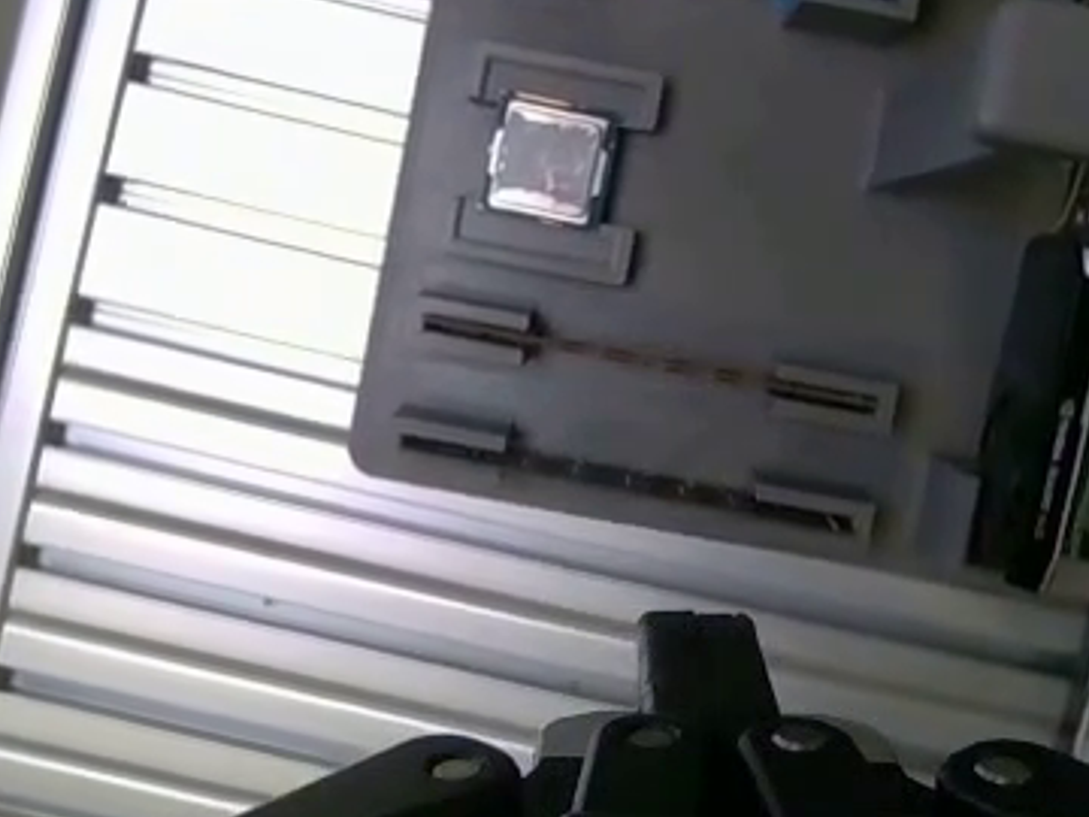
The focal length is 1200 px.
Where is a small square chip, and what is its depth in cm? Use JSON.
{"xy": [546, 146], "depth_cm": 35.6}
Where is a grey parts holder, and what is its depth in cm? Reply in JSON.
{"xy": [748, 358], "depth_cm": 36.7}
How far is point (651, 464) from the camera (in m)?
0.367
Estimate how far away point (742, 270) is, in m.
0.367
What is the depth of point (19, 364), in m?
0.373
